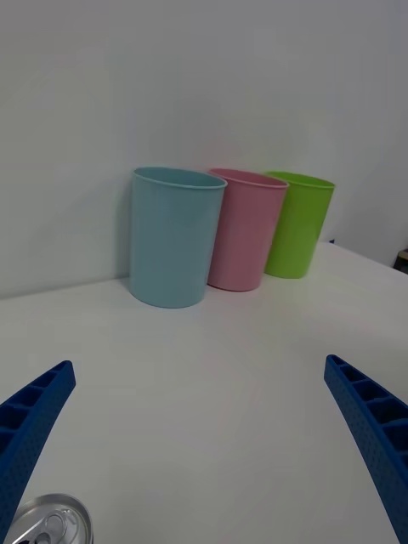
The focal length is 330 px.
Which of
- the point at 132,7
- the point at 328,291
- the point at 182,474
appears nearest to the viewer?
the point at 182,474

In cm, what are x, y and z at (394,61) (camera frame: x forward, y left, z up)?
(92.2, -53.5, 59.2)

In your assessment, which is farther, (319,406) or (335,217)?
(335,217)

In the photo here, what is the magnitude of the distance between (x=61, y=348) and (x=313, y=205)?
56.1 centimetres

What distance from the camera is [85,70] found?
500mm

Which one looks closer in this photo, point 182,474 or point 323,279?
point 182,474

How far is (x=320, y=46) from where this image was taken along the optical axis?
2.447 ft

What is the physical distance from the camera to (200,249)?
579 millimetres

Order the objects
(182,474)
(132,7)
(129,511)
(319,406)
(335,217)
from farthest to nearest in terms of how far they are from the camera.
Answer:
1. (335,217)
2. (132,7)
3. (319,406)
4. (182,474)
5. (129,511)

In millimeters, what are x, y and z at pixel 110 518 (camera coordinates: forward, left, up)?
(287, 80, -212)

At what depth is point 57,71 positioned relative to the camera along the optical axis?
18.94 inches

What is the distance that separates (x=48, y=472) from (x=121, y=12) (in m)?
0.612

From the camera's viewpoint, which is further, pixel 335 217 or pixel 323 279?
pixel 335 217

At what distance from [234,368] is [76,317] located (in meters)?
0.268

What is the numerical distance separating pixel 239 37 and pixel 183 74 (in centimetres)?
14.1

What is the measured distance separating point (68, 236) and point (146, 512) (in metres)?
0.443

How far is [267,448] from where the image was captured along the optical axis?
370 mm

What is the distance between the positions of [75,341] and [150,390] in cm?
14.7

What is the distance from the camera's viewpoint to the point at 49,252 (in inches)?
22.75

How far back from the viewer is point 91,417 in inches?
14.82

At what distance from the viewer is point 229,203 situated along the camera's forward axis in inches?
24.46

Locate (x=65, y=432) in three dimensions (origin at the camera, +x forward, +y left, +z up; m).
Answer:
(0.356, 0.148, -0.170)

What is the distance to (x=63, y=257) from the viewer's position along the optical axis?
0.595 meters
